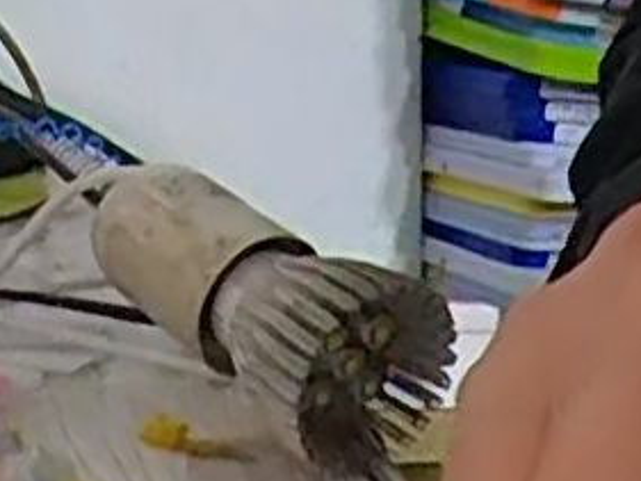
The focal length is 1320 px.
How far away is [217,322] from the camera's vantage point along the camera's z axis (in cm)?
30.3

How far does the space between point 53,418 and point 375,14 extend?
84.3 centimetres

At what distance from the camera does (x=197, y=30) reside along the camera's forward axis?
3.045ft

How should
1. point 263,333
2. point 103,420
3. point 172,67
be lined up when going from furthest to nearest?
point 172,67, point 103,420, point 263,333

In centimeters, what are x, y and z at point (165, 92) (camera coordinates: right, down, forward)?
(-10.8, -10.3, 92.1)

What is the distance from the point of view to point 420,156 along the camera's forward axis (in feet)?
3.58

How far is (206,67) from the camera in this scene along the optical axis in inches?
37.82

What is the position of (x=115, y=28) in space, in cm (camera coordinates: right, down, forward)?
(-12.9, -13.3, 83.4)

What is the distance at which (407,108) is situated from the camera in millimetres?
1076

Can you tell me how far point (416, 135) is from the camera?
3.555 ft

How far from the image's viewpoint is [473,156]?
1054 mm

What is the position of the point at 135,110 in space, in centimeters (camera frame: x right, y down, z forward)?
(-12.4, -8.7, 89.0)

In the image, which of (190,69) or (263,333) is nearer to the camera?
(263,333)

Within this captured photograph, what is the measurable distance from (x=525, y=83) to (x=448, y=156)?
135 millimetres

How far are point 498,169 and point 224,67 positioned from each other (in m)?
0.23

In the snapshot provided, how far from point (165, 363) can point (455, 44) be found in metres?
0.77

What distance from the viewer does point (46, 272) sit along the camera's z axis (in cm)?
40.2

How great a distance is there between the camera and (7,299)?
1.110 ft

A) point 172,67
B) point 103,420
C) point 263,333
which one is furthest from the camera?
point 172,67

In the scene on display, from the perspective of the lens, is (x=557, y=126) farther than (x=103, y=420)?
Yes

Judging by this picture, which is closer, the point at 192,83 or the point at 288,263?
the point at 288,263

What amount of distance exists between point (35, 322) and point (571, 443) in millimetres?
220

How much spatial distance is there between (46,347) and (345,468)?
0.09 m
